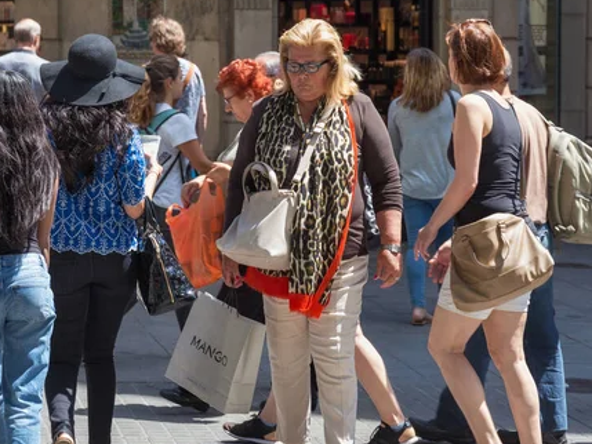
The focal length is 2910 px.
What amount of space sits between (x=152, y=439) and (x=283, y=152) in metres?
2.55

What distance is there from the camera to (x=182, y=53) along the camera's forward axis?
18369 mm

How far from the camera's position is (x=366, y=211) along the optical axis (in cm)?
1284

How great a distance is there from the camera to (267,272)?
39.2 feet

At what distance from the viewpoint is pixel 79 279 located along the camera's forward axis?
11.8 metres

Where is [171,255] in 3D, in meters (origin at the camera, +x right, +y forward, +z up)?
(-0.52, 12.19, -0.14)

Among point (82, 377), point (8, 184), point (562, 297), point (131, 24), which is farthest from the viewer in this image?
point (131, 24)

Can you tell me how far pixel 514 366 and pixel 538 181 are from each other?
39.0 inches

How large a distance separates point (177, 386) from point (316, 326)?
12.7ft

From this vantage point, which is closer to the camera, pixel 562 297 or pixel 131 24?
pixel 562 297

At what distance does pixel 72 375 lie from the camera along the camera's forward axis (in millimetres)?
11892

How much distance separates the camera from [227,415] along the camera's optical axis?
594 inches

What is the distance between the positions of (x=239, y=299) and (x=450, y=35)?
205cm

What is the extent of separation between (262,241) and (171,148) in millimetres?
3821

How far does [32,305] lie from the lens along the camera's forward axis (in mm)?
10666

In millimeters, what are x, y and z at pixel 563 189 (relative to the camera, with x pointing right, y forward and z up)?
(1202, 13062, 146)

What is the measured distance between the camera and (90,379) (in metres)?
12.1

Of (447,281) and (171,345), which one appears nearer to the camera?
(447,281)

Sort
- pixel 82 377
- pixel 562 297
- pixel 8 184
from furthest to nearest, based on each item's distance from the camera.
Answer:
1. pixel 562 297
2. pixel 82 377
3. pixel 8 184

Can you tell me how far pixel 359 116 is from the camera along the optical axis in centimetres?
1217

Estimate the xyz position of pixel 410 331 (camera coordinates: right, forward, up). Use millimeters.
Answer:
(793, 20123, -759)

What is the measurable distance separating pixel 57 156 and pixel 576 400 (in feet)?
17.9

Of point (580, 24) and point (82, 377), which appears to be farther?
point (580, 24)
